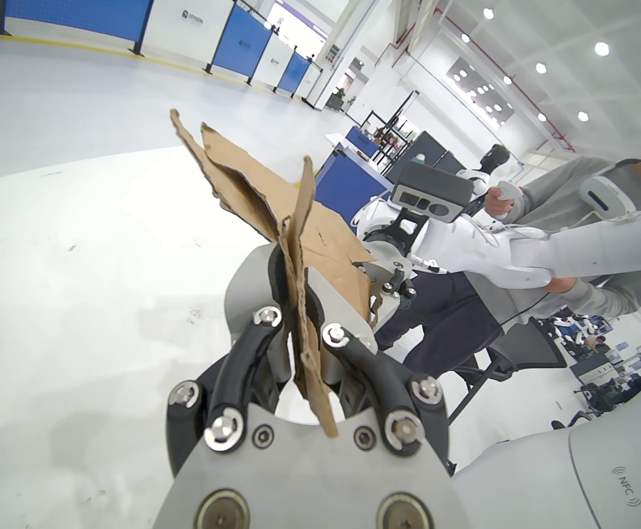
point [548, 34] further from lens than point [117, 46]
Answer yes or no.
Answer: Yes.
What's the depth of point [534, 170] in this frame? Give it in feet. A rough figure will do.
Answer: The depth of point [534, 170] is 19 ft.
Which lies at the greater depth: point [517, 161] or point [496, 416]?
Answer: From the camera's viewpoint, the farther of point [517, 161] and point [496, 416] is point [517, 161].
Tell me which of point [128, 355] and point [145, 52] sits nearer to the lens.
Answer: Looking at point [128, 355] and point [145, 52], what sits nearer the lens is point [128, 355].
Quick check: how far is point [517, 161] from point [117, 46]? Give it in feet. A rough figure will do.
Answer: From point [517, 161] to point [117, 46] it is 28 ft.
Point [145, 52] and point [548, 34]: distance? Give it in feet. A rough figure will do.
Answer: Measured in 3D, the distance from point [145, 52] to point [548, 34] is 22 ft.
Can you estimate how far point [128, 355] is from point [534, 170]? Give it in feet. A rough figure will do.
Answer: The distance of point [534, 170] from point [128, 355] is about 28 ft.
